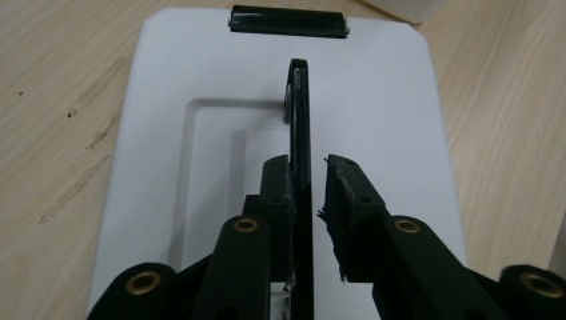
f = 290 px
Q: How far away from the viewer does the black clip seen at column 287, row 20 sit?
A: 17.1 cm
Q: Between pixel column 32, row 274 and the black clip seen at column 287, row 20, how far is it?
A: 19.4 cm
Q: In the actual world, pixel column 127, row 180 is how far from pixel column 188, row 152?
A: 3.2 cm
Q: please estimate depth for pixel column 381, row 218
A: 7.5 cm
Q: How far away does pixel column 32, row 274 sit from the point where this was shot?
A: 14.8 cm
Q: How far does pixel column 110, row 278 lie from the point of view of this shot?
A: 12.7 cm
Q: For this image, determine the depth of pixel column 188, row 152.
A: 15.1 cm
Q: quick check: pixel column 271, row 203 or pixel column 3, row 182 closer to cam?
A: Pixel column 271, row 203
